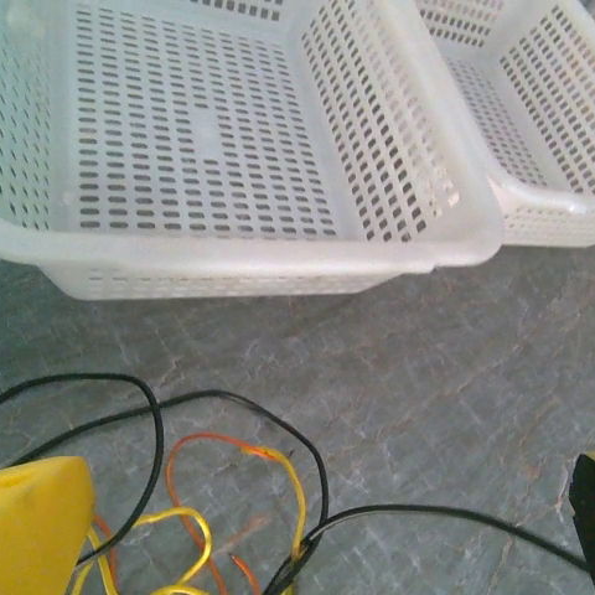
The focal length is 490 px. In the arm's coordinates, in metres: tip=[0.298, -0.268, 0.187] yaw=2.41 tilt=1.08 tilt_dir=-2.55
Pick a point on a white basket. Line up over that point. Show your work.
White basket: at (134, 148)
Going straight down, the gripper lands at: (180, 555)
Error right in the picture: about -0.069 m
Error up in the picture: about 0.239 m
Picture right, in the arm's axes = (cos(yaw), sin(yaw)) = (cos(2.41), sin(2.41)) = (-0.744, 0.668)
Picture up, in the arm's axes = (-sin(yaw), cos(yaw)) = (-0.668, -0.744)
Move = error right * picture right + error up * picture up = -0.069 * (-0.744, 0.668) + 0.239 * (-0.668, -0.744) = (-0.108, -0.224) m
Goal = tip + move = (0.298, -0.268) + (-0.108, -0.224) = (0.190, -0.492) m
Distance to move = sqrt((-0.108)^2 + (-0.224)^2) = 0.249 m
Lined up before moving (within 0.02 m)? 0.249 >= 0.02, so no
